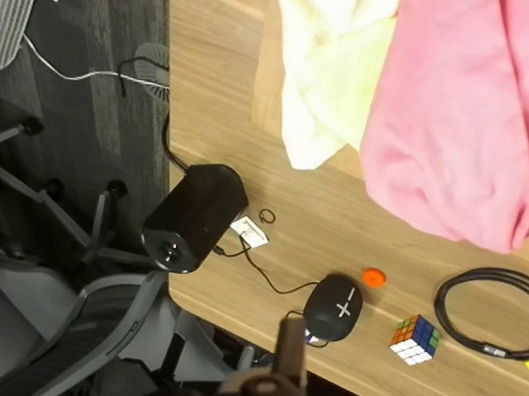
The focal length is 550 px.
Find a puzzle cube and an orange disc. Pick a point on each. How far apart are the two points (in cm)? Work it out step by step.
Puzzle cube: pixel (416, 339), depth ≈ 98.6 cm
Orange disc: pixel (374, 277), depth ≈ 97.6 cm
Difference in the image plane ≈ 13.2 cm
Depth difference = 98.6 - 97.6 = 1.0 cm
Total distance = sqrt(difference in the image plane^2 + depth difference^2) = sqrt(13.2^2 + 1.0^2) = 13.2 cm
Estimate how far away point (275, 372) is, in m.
0.129
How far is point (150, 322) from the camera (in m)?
1.850
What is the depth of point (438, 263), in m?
0.897
